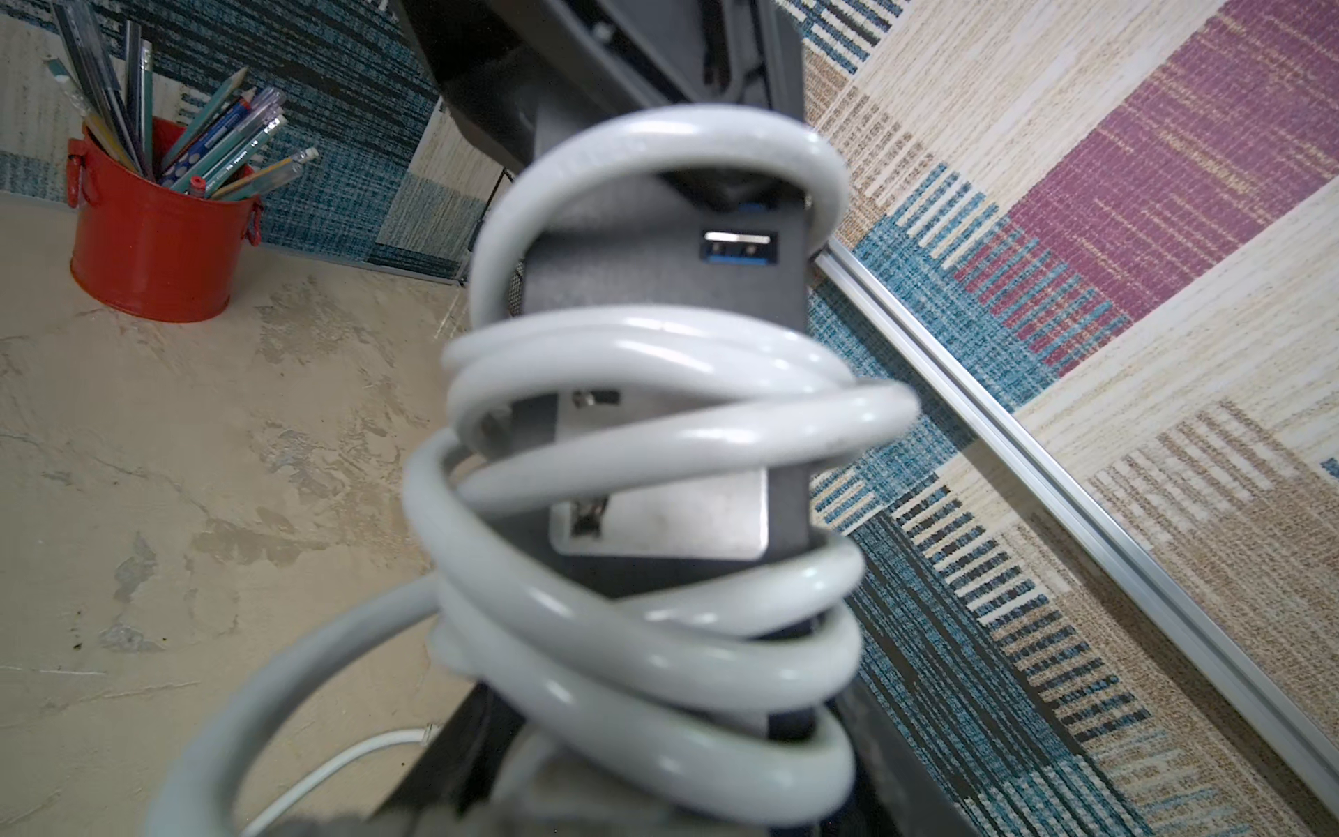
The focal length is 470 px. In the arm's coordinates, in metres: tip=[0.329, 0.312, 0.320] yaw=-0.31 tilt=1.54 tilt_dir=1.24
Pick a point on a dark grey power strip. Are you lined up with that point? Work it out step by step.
Dark grey power strip: at (653, 290)
Spot straight below the gripper: (665, 683)
Error right in the picture ≈ -0.044 m
Error up in the picture ≈ 0.023 m
Picture right, in the arm's axes = (cos(yaw), sin(yaw)) = (cos(-0.31), sin(-0.31)) = (0.952, -0.305)
Picture up, in the arm's axes = (-sin(yaw), cos(yaw)) = (0.305, 0.952)
Move = error right × picture right + error up × picture up = -0.044 × (0.952, -0.305) + 0.023 × (0.305, 0.952) = (-0.035, 0.035) m
Target = tip + move = (0.329, 0.312) + (-0.035, 0.035) = (0.294, 0.347) m
Length of the move = √((-0.035)² + 0.035²) = 0.049 m
Lined up (within 0.02 m)? 0.049 ≥ 0.02, so no
